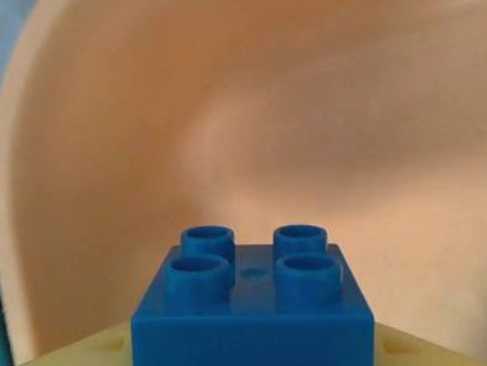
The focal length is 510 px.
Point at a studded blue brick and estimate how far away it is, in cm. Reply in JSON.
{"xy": [253, 357], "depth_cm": 5.9}
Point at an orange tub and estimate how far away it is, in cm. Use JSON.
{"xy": [381, 74], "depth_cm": 12.4}
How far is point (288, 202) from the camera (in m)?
0.135
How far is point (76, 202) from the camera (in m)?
0.103
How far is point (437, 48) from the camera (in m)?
0.120
